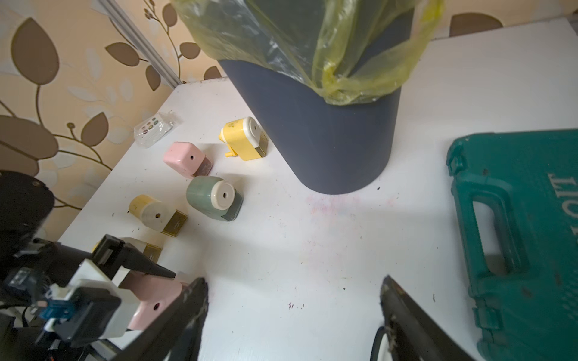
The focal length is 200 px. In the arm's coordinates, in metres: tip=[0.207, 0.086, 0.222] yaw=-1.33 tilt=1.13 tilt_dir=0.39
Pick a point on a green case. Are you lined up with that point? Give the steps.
Green case: pixel (516, 218)
Going straight down, the gripper lands at: (347, 322)
Gap right in the image ≈ 0.192 m
Gap up in the image ≈ 0.079 m
Image right, in the arm's axes = (cos(yaw), sin(yaw)) = (cos(-1.33), sin(-1.33)) = (0.238, -0.971)
Image up, in the arm's axes = (-sin(yaw), cos(yaw)) = (0.971, 0.238)
Move = gap right × image right + gap up × image up = 0.192 × (0.238, -0.971) + 0.079 × (0.971, 0.238) = (0.122, -0.168) m
Target = tip + move = (0.207, 0.086) + (0.122, -0.168) = (0.329, -0.082) m
Length of the move = √(0.122² + (-0.168)²) = 0.208 m
Lined up (within 0.02 m)? 0.208 ≥ 0.02, so no
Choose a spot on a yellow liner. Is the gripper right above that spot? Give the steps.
Yellow liner: pixel (343, 47)
Going straight down, the gripper lands at: (347, 322)
Gap right in the image ≈ 0.045 m
Gap up in the image ≈ 0.136 m
Image right, in the arm's axes = (cos(yaw), sin(yaw)) = (cos(-1.33), sin(-1.33)) = (0.238, -0.971)
Image up, in the arm's axes = (-sin(yaw), cos(yaw)) = (0.971, 0.238)
Move = gap right × image right + gap up × image up = 0.045 × (0.238, -0.971) + 0.136 × (0.971, 0.238) = (0.143, -0.011) m
Target = tip + move = (0.207, 0.086) + (0.143, -0.011) = (0.350, 0.075) m
Length of the move = √(0.143² + (-0.011)²) = 0.143 m
Lined up (within 0.02 m)? 0.143 ≥ 0.02, so no
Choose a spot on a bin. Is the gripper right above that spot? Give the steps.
Bin: pixel (328, 134)
Going straight down, the gripper lands at: (347, 322)
Gap right in the image ≈ 0.020 m, ignoring height (the point only appears left of the landing spot because of the viewpoint)
Gap up in the image ≈ 0.158 m
Image right, in the arm's axes = (cos(yaw), sin(yaw)) = (cos(-1.33), sin(-1.33)) = (0.238, -0.971)
Image up, in the arm's axes = (-sin(yaw), cos(yaw)) = (0.971, 0.238)
Move = gap right × image right + gap up × image up = 0.020 × (0.238, -0.971) + 0.158 × (0.971, 0.238) = (0.158, 0.018) m
Target = tip + move = (0.207, 0.086) + (0.158, 0.018) = (0.365, 0.104) m
Length of the move = √(0.158² + 0.018²) = 0.159 m
Lined up (within 0.02 m)? 0.159 ≥ 0.02, so no
